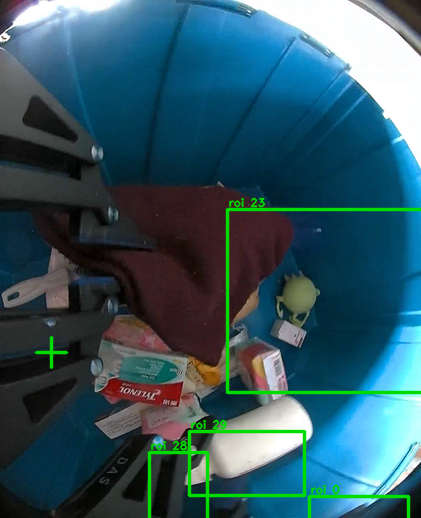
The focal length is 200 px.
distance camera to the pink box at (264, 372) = 194 millimeters
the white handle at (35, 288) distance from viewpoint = 135 millimeters
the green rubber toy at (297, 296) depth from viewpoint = 293 millimeters
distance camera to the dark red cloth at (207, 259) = 123 millimeters
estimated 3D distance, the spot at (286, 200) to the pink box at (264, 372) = 272 millimeters
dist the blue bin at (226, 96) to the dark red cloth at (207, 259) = 148 millimeters
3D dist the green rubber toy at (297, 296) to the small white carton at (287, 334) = 62 millimeters
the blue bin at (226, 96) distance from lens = 136 millimeters
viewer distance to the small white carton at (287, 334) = 285 millimeters
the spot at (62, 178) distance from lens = 47 millimeters
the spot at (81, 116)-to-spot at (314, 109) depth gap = 77 millimeters
